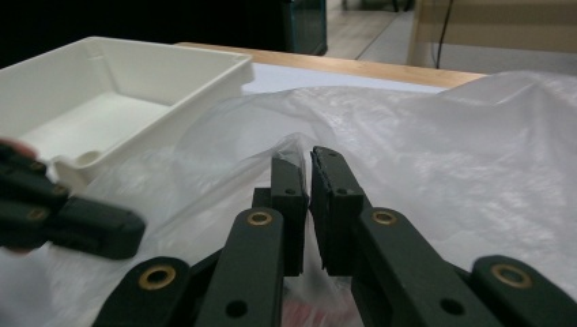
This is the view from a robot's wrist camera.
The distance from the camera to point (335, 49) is 2.3 metres.
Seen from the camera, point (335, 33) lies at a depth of 2.6 metres.
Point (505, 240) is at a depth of 0.2 metres.
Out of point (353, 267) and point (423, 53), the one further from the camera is point (423, 53).
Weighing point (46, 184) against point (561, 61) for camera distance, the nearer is point (46, 184).
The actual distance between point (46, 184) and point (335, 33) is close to 2.7 metres.
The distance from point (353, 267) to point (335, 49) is 2.4 metres.
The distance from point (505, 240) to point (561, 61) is 2.2 metres.
